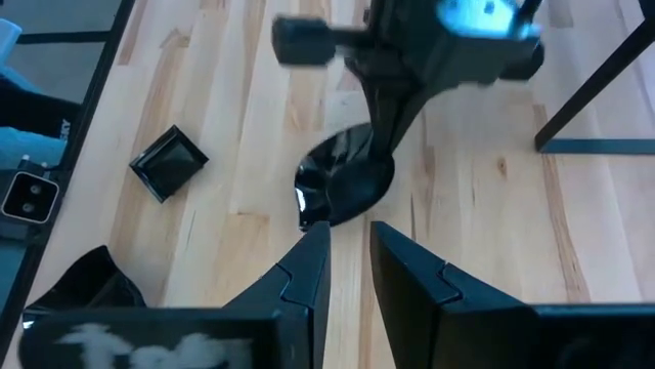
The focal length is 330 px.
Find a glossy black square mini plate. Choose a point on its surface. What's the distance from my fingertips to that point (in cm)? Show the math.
Where the fingertips would meet: at (358, 239), depth ≈ 10.9 cm
Glossy black square mini plate: at (167, 164), depth ≈ 34.0 cm
Forward = object depth - fingertip depth = 34.0 - 10.9 = 23.1 cm
Right of the fingertips ≈ -17.4 cm
Down from the fingertips ≈ -3.7 cm
Distance = √(forward² + right² + down²) = √(23.1² + (-17.4)² + (-3.7)²) = 29.2 cm
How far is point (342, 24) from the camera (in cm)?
39.2
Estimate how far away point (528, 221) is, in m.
0.288
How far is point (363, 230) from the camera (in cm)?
30.2
